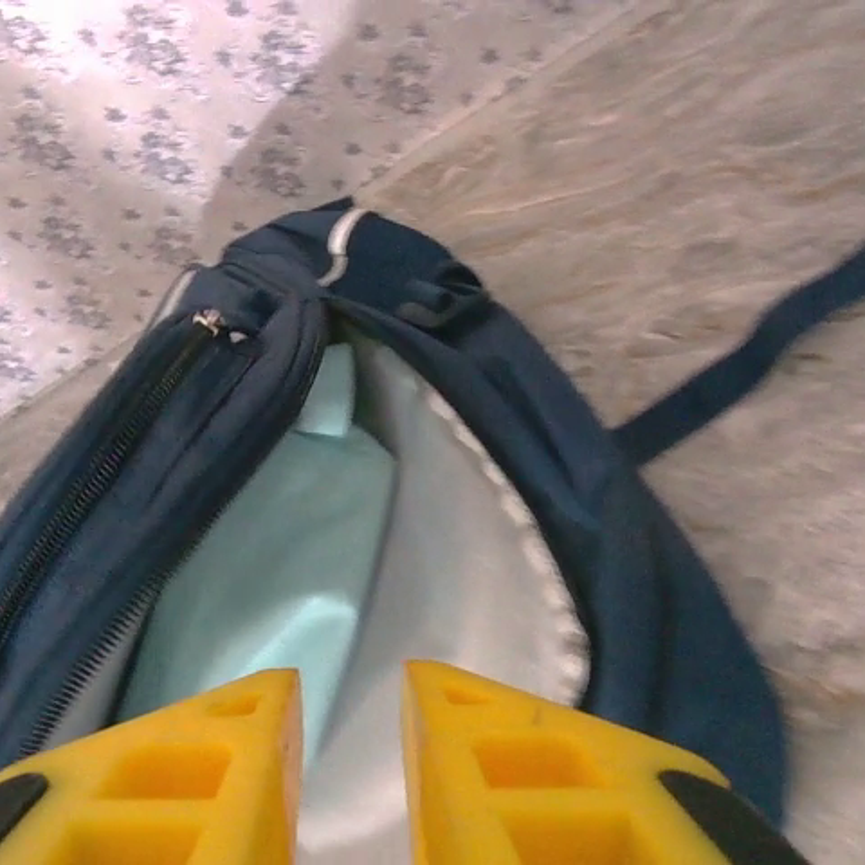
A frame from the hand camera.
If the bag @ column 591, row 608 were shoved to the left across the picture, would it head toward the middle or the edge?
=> the middle
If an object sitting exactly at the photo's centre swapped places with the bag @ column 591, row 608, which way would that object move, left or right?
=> right
